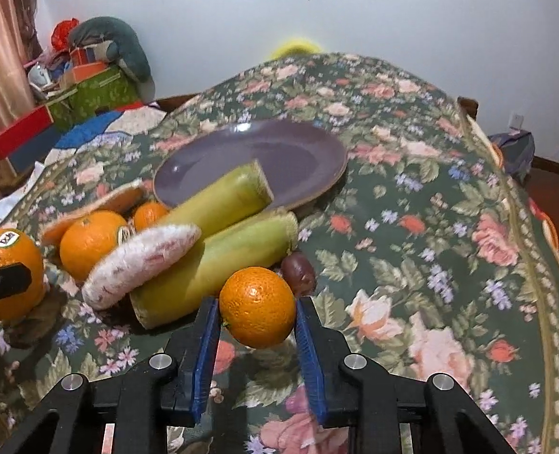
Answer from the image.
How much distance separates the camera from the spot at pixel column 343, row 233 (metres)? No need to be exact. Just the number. 0.22
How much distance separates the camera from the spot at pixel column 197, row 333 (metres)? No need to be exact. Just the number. 0.08
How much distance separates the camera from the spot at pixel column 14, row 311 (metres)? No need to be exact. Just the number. 0.13
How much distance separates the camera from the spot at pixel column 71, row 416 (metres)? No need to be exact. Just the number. 0.04
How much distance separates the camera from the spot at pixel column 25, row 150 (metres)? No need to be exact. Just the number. 0.78
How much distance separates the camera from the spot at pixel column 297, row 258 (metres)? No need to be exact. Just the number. 0.19
